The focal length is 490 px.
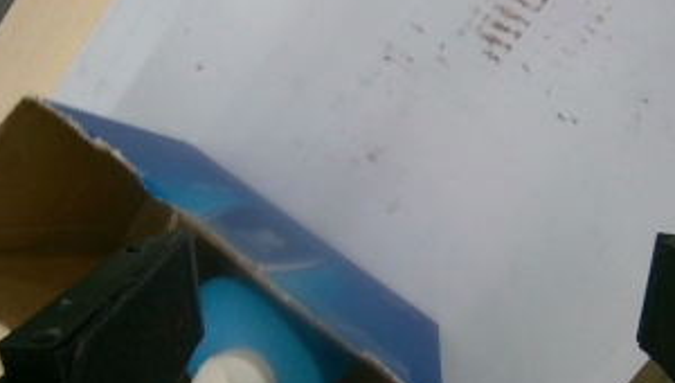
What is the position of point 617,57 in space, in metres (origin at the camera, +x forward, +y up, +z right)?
(0.344, 0.097, 0.202)

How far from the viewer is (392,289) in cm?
36.6

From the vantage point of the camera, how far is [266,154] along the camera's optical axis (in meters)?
0.385

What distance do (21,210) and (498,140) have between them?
311 millimetres

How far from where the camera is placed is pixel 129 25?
0.405 m

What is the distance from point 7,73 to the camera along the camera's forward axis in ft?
1.386

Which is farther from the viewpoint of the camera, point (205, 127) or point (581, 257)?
point (205, 127)

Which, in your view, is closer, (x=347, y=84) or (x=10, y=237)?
(x=10, y=237)

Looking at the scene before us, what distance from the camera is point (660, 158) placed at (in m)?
0.338

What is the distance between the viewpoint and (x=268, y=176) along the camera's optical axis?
383 mm

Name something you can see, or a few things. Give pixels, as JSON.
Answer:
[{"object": "bottle", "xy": [280, 363]}, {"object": "box", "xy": [343, 296]}]

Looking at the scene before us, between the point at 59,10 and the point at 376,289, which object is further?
the point at 59,10

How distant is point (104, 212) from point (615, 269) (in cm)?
37.4

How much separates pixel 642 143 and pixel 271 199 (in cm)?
27.8

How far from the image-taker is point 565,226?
0.348m

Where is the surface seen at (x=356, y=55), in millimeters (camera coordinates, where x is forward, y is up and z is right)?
(374, 102, 15)

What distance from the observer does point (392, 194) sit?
36.9 cm

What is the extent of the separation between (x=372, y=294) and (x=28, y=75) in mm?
335
